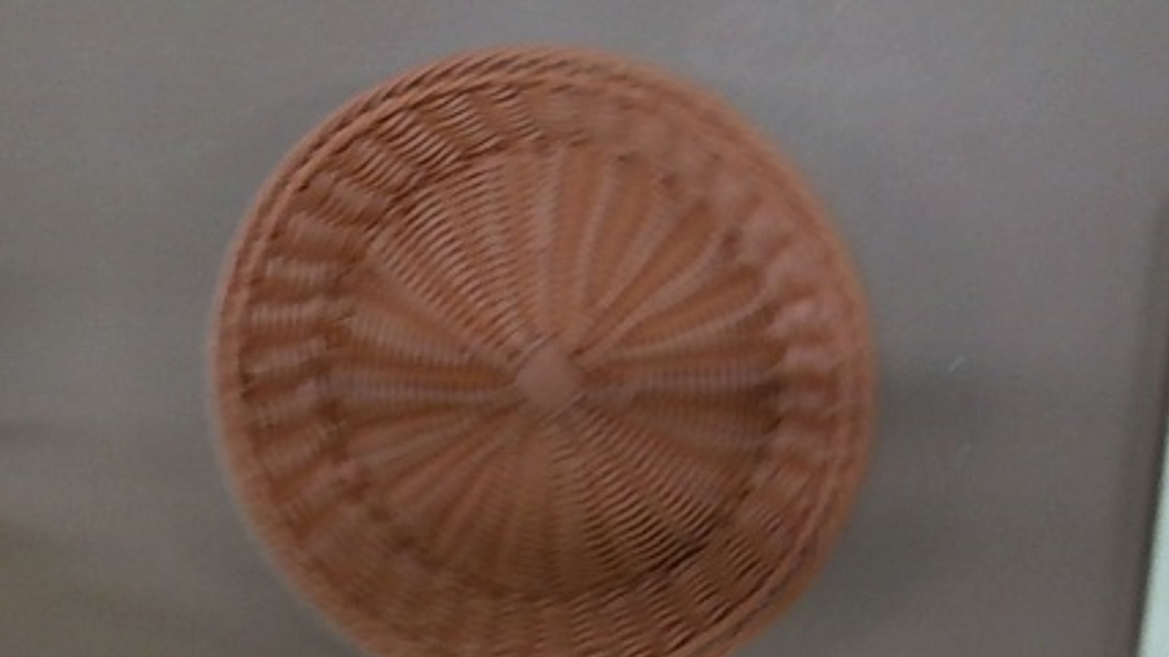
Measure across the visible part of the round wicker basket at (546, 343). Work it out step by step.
Actual span ~ 29.0 cm
Opposite edges: (214, 377), (871, 377)
Span in pixels = 871 - 214 = 657 px
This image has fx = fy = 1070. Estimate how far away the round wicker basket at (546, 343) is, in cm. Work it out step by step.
Depth = focal length * actual span / span in pixels = 1070 * 29.0 / 657 = 47.2 cm
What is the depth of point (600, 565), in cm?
51.9
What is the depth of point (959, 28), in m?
0.47
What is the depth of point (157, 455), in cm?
54.8
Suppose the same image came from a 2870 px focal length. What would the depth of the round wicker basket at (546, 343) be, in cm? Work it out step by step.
Depth = focal length * actual span / span in pixels = 2870 * 29.0 / 657 = 126.7 cm
